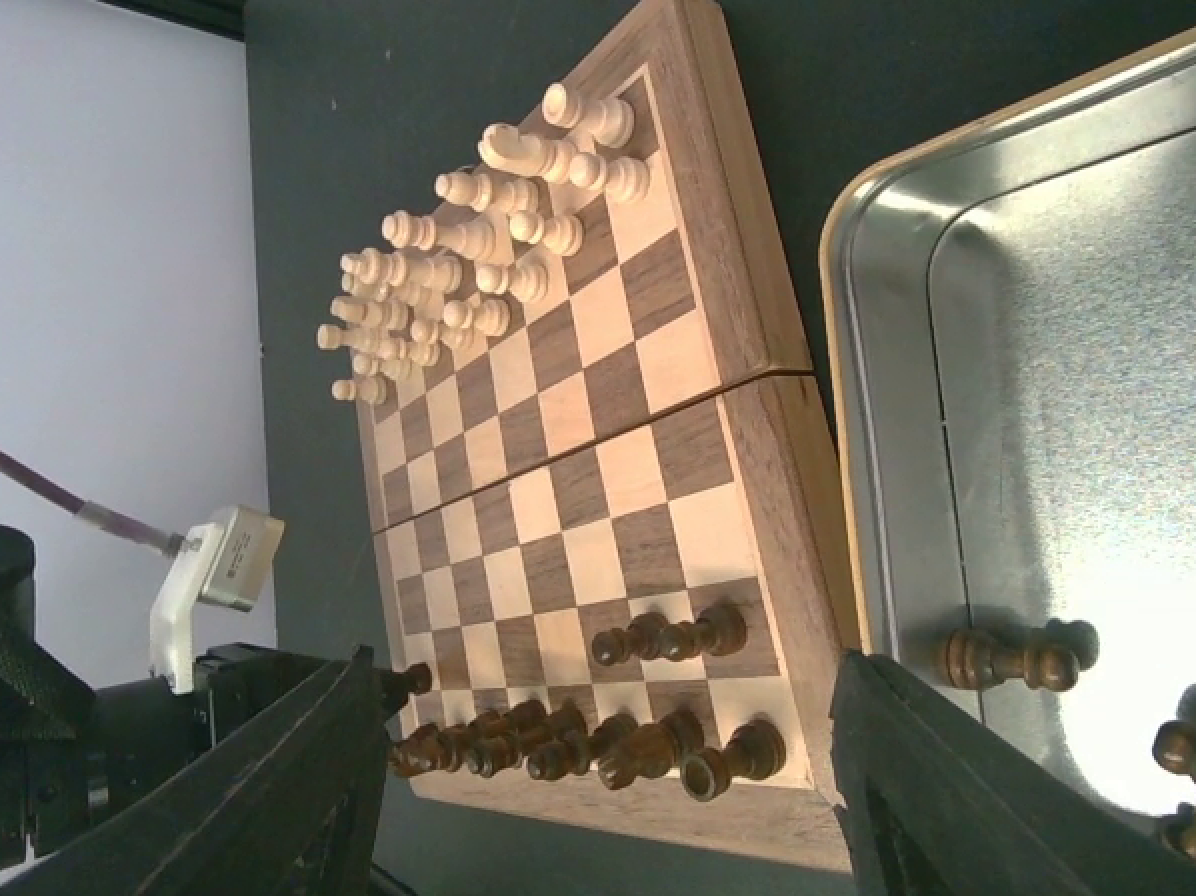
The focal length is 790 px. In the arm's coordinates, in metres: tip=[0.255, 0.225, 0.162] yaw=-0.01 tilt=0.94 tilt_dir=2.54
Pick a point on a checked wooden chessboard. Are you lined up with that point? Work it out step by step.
Checked wooden chessboard: at (591, 469)
Where the gripper would land, going straight down: (1065, 562)
Offset right in the picture ≈ -0.156 m
Offset up in the picture ≈ 0.020 m
Picture right, in the arm's axes = (cos(yaw), sin(yaw)) = (cos(-0.01), sin(-0.01)) = (1.000, -0.010)
Picture up, in the arm's axes = (-sin(yaw), cos(yaw)) = (0.010, 1.000)
Move = offset right * picture right + offset up * picture up = -0.156 * (1.000, -0.010) + 0.020 * (0.010, 1.000) = (-0.156, 0.022) m
Target = tip + move = (0.255, 0.225) + (-0.156, 0.022) = (0.099, 0.247) m
Distance to move = sqrt((-0.156)^2 + 0.022^2) = 0.158 m
Lined up (within 0.02 m)? 0.158 >= 0.02, so no
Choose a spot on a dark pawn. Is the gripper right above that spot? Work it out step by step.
Dark pawn: at (751, 755)
Where the gripper would land, going straight down: (1065, 562)
Offset right in the picture ≈ -0.074 m
Offset up in the picture ≈ -0.062 m
Picture right, in the arm's axes = (cos(yaw), sin(yaw)) = (cos(-0.01), sin(-0.01)) = (1.000, -0.010)
Picture up, in the arm's axes = (-sin(yaw), cos(yaw)) = (0.010, 1.000)
Move = offset right * picture right + offset up * picture up = -0.074 * (1.000, -0.010) + (-0.062) * (0.010, 1.000) = (-0.075, -0.061) m
Target = tip + move = (0.255, 0.225) + (-0.075, -0.061) = (0.180, 0.164) m
Distance to move = sqrt((-0.075)^2 + (-0.061)^2) = 0.097 m
Lined up (within 0.02 m)? 0.097 >= 0.02, so no
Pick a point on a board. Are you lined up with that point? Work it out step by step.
Board: at (671, 309)
Where the gripper would land, going straight down: (1065, 562)
Offset right in the picture ≈ -0.113 m
Offset up in the picture ≈ 0.075 m
Picture right, in the arm's axes = (cos(yaw), sin(yaw)) = (cos(-0.01), sin(-0.01)) = (1.000, -0.010)
Picture up, in the arm's axes = (-sin(yaw), cos(yaw)) = (0.010, 1.000)
Move = offset right * picture right + offset up * picture up = -0.113 * (1.000, -0.010) + 0.075 * (0.010, 1.000) = (-0.112, 0.076) m
Target = tip + move = (0.255, 0.225) + (-0.112, 0.076) = (0.143, 0.301) m
Distance to move = sqrt((-0.112)^2 + 0.076^2) = 0.135 m
Lined up (within 0.02 m)? 0.135 >= 0.02, so no
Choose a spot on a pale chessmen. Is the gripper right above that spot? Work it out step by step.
Pale chessmen: at (605, 119)
Where the gripper would land, going straight down: (1065, 562)
Offset right in the picture ≈ -0.132 m
Offset up in the picture ≈ 0.144 m
Picture right, in the arm's axes = (cos(yaw), sin(yaw)) = (cos(-0.01), sin(-0.01)) = (1.000, -0.010)
Picture up, in the arm's axes = (-sin(yaw), cos(yaw)) = (0.010, 1.000)
Move = offset right * picture right + offset up * picture up = -0.132 * (1.000, -0.010) + 0.144 * (0.010, 1.000) = (-0.131, 0.145) m
Target = tip + move = (0.255, 0.225) + (-0.131, 0.145) = (0.124, 0.370) m
Distance to move = sqrt((-0.131)^2 + 0.145^2) = 0.195 m
Lined up (within 0.02 m)? 0.195 >= 0.02, so no
